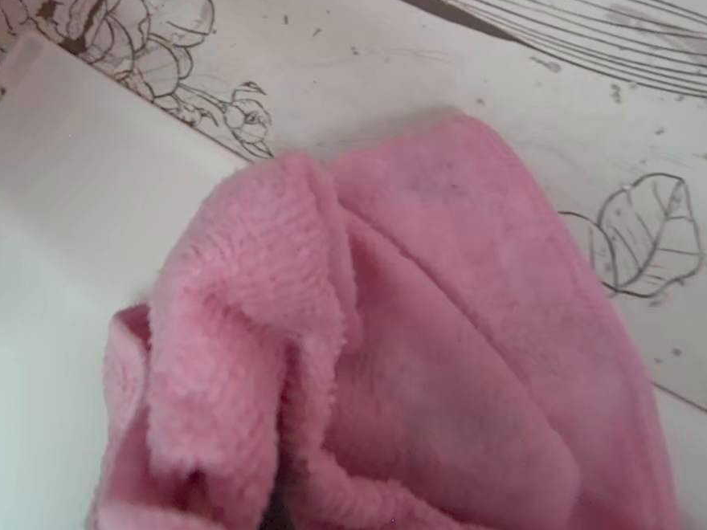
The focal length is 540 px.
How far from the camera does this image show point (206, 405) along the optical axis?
7.4 centimetres

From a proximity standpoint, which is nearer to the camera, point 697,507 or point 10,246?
point 10,246

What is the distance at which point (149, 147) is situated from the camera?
0.149 m

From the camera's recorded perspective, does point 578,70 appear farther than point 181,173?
Yes

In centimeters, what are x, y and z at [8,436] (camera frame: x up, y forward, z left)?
(-4.1, 12.6, 8.6)

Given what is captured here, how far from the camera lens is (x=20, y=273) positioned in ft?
0.435

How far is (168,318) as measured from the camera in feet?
0.263

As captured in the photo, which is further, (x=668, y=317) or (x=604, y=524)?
(x=668, y=317)

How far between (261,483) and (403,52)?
141 millimetres

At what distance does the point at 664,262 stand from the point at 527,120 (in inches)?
2.08

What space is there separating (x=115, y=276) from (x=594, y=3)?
0.183 m

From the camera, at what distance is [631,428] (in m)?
0.152

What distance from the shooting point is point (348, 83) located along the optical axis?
0.172 metres

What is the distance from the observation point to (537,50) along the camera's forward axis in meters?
0.194

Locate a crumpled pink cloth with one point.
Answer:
(412, 346)

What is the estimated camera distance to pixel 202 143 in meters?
0.155

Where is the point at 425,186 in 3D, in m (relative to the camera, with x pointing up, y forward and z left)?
(0.020, 0.149, -0.017)
